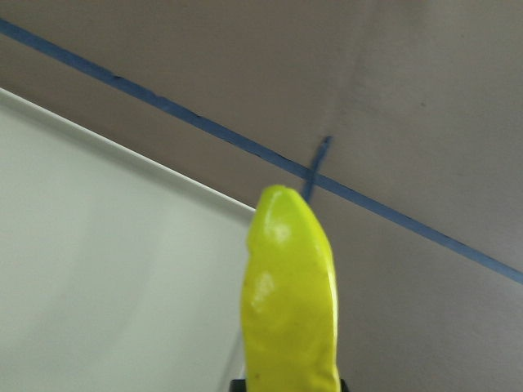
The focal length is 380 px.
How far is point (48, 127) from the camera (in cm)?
26.1
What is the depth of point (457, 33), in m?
0.380
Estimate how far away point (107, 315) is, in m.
0.262
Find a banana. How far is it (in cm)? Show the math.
Position in the image: (289, 297)
Edge pixels: (242, 290), (335, 287)
Apparent span = √((335 - 242)² + (290 - 287)²) = 93 px
Real span ≈ 3.7 cm
Depth = focal length · real span / apparent span = 380 · 3.7 / 93 = 15.1 cm
